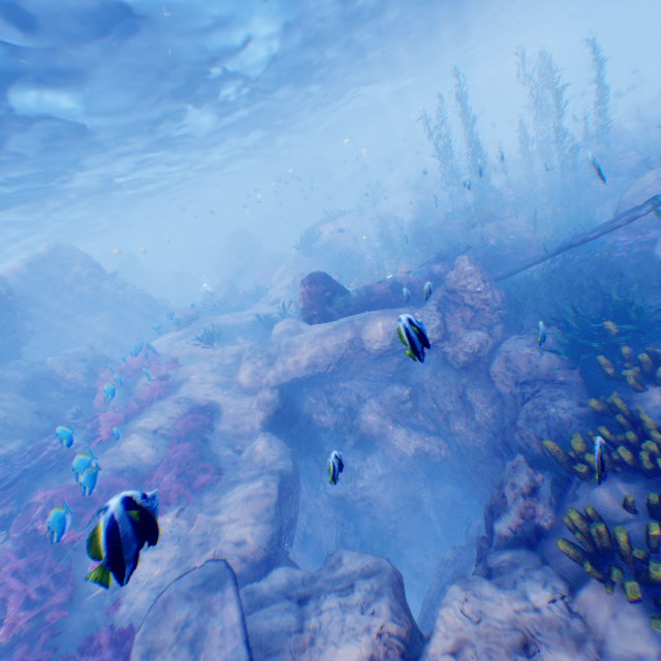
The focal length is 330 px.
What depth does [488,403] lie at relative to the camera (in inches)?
404

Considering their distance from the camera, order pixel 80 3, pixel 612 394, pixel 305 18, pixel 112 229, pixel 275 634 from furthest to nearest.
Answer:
pixel 112 229 > pixel 305 18 > pixel 80 3 > pixel 612 394 > pixel 275 634

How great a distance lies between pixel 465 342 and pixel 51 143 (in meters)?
20.0

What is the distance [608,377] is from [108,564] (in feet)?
27.5

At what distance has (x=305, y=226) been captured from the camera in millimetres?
50625

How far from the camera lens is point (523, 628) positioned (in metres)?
4.06

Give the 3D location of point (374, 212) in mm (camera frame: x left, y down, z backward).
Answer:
(-4428, -11931, -33344)

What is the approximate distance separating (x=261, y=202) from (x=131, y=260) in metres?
19.9

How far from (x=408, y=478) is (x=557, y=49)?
4386 inches

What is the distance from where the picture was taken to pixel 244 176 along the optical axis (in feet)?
169

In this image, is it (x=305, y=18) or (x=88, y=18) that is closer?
(x=88, y=18)

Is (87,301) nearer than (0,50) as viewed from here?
No

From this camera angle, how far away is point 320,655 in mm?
4918

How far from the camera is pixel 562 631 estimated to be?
12.7 ft

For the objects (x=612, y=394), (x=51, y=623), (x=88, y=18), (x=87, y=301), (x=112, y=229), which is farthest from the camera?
(x=112, y=229)

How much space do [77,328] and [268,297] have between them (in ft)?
42.1

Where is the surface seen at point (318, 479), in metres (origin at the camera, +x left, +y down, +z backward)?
(0.51, 6.43, -14.25)

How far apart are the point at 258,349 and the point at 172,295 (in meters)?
29.5

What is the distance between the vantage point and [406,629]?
16.2ft

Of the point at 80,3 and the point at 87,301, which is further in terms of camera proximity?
the point at 87,301

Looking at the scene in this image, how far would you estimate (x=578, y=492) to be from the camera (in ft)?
17.7

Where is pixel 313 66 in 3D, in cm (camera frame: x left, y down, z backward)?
(107, -1649, -2066)

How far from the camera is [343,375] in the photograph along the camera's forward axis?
575 inches
